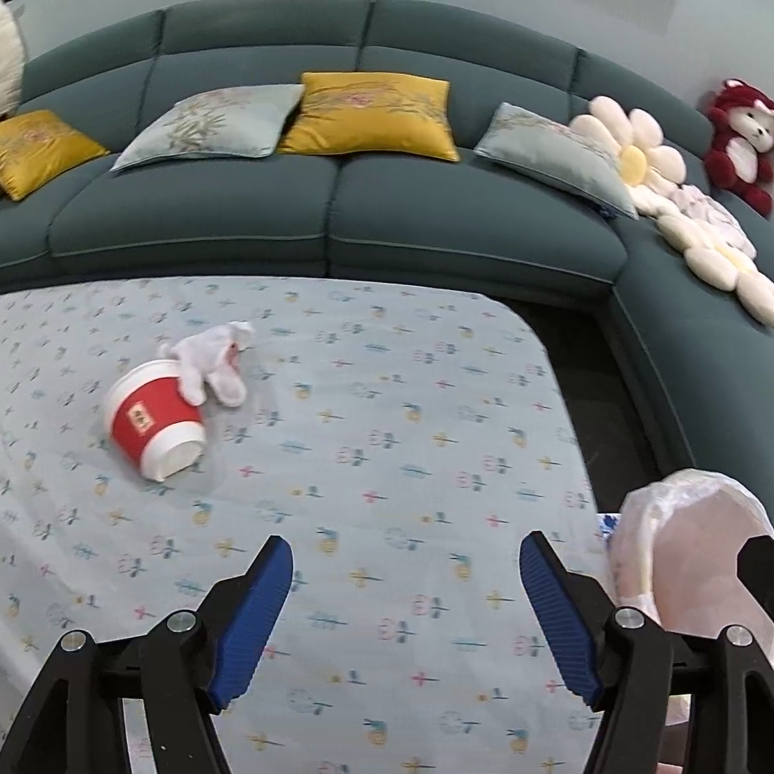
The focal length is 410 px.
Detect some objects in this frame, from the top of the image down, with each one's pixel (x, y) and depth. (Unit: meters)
1. yellow pillow: [340, 112], 0.761 m
2. light blue pillow: [249, 122], 0.700 m
3. light blue pillow: [543, 149], 0.784 m
4. white plush toy: [210, 356], 0.303 m
5. red paper cup: [146, 415], 0.263 m

